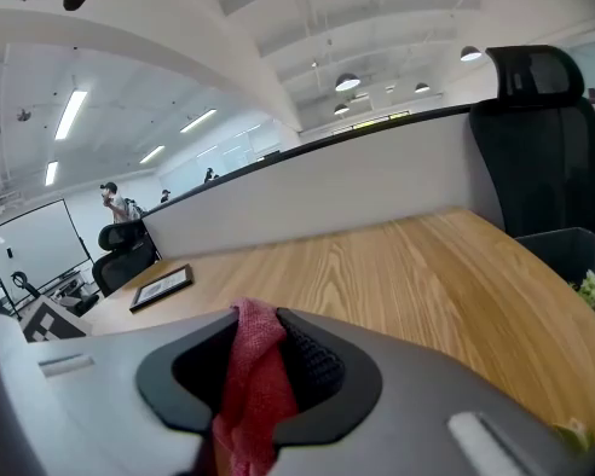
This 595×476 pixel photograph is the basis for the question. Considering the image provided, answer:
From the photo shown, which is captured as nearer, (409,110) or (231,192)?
(231,192)

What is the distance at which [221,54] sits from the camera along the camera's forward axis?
1.428 m

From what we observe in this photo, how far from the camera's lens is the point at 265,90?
280.6 cm

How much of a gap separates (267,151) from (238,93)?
9.582 feet

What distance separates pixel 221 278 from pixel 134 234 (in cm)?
68.1

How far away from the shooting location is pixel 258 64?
2644 millimetres

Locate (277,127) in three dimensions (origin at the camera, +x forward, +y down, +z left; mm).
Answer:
(4509, -3077, 477)

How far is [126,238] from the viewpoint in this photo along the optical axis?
67.0 cm

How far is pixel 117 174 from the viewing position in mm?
3819

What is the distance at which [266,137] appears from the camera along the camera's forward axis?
4.673 m

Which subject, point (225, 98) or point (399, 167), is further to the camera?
point (225, 98)

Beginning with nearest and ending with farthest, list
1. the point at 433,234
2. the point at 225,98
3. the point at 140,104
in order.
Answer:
the point at 433,234 → the point at 140,104 → the point at 225,98

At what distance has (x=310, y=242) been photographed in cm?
51.9

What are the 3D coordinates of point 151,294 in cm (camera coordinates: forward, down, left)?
(43.0, 18.0, 42.7)

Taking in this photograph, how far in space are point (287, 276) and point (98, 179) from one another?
6.632m

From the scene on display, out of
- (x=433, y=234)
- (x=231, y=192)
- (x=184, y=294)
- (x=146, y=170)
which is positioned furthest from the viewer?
(x=146, y=170)

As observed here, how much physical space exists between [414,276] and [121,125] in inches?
234.84

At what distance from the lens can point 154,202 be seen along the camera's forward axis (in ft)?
16.682

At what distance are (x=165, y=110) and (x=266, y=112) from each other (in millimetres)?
2971

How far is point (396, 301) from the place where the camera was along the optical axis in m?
0.252

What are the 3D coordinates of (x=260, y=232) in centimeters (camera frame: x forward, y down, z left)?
(59.1, -1.8, 12.1)

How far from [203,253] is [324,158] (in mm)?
584

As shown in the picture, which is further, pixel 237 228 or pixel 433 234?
pixel 237 228
